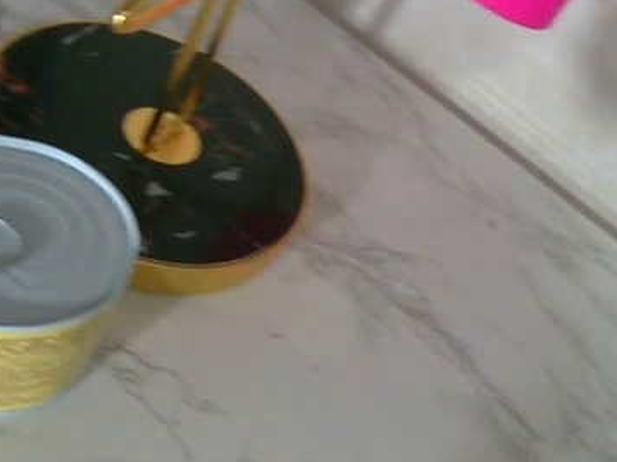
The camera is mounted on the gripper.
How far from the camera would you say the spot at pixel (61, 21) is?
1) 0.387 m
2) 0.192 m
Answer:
1) 0.387 m
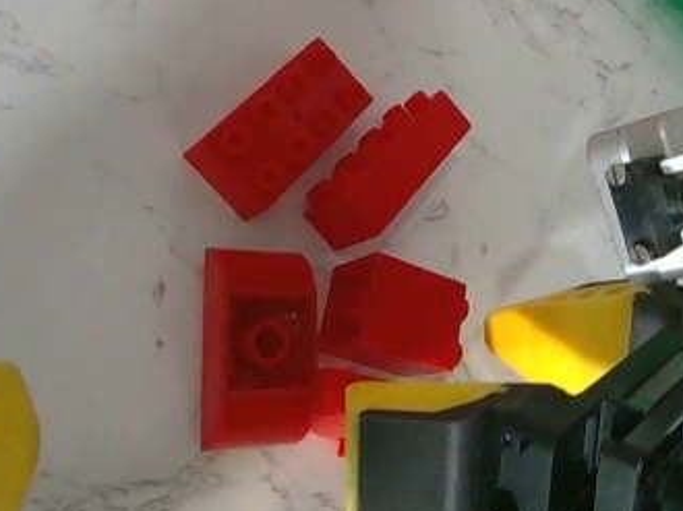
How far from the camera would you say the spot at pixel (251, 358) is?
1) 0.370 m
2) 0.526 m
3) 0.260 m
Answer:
3) 0.260 m
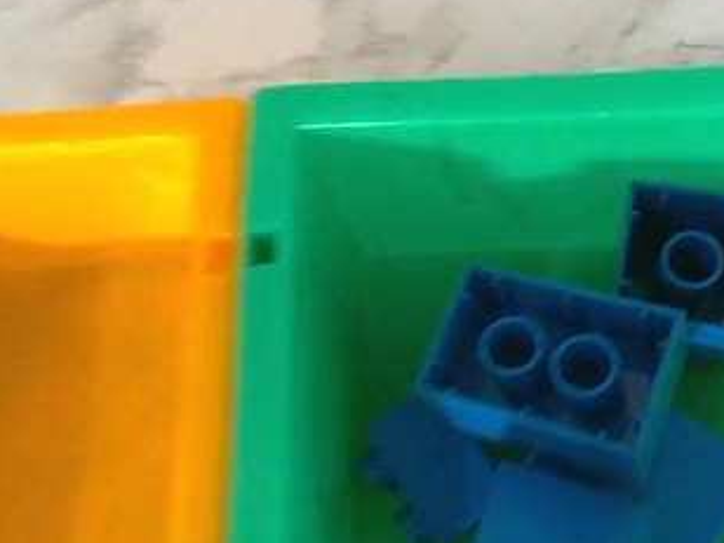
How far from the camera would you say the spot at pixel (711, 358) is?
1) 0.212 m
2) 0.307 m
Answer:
1) 0.212 m
